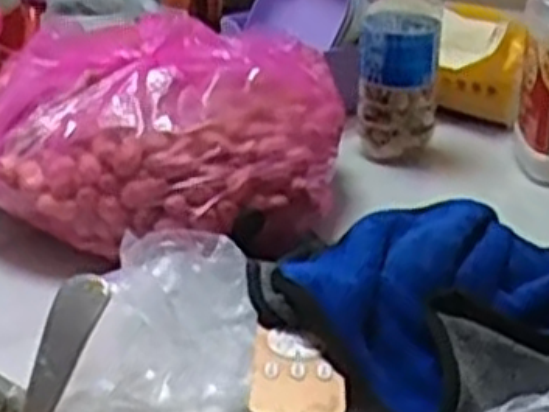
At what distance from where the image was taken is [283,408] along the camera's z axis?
0.473 m

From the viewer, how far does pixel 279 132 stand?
2.093ft

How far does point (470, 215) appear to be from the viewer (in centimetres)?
58.6

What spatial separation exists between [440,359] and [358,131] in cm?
30.9

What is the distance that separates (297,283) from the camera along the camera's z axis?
52.9 centimetres

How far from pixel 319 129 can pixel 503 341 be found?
0.211m

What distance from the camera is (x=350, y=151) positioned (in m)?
0.778

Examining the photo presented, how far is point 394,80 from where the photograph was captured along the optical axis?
28.97 inches

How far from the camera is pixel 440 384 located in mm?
491

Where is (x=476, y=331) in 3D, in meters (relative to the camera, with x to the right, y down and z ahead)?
(0.104, 0.065, 0.511)

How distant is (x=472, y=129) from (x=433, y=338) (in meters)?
0.362

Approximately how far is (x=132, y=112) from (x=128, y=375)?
0.557 ft

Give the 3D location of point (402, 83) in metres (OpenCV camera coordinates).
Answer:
(0.095, -0.091, 0.738)

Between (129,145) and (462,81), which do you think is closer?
(129,145)

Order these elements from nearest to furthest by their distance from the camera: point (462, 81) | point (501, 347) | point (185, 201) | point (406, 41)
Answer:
1. point (501, 347)
2. point (185, 201)
3. point (406, 41)
4. point (462, 81)

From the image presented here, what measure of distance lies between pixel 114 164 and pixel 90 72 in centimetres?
8.3

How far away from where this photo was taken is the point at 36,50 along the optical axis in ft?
2.124

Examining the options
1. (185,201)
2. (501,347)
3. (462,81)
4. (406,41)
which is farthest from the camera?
(462,81)

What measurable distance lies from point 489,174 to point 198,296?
322mm

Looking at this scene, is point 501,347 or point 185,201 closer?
point 501,347

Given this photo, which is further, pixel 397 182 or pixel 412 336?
pixel 397 182

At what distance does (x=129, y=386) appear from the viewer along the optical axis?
50.5 cm

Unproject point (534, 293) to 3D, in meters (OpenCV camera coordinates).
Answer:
(0.144, 0.048, 0.548)
